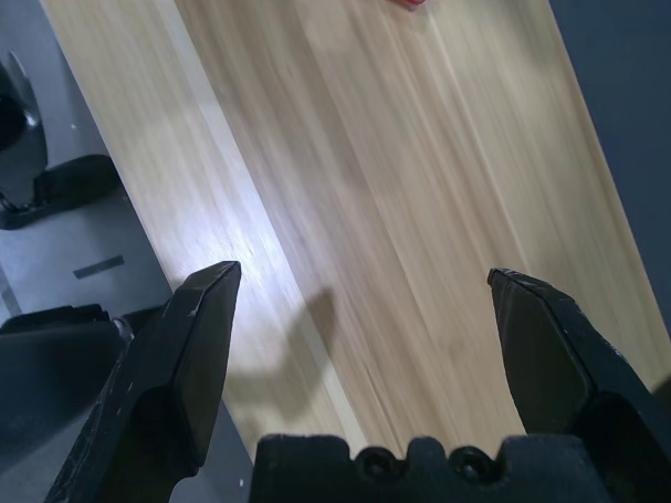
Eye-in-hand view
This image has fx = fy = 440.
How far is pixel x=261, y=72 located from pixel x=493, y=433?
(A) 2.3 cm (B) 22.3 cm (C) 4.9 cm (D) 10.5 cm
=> B
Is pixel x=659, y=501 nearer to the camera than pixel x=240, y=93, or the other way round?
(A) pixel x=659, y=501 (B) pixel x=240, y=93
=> A
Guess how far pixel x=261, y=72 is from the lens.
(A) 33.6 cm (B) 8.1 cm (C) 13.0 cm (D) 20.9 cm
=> D
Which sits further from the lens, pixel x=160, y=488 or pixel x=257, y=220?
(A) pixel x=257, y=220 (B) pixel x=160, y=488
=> A
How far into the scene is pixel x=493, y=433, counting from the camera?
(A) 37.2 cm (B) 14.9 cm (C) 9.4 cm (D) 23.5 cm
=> D
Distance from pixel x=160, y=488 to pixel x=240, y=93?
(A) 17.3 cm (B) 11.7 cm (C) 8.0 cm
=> A
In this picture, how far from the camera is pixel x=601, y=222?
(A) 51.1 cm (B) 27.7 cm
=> B
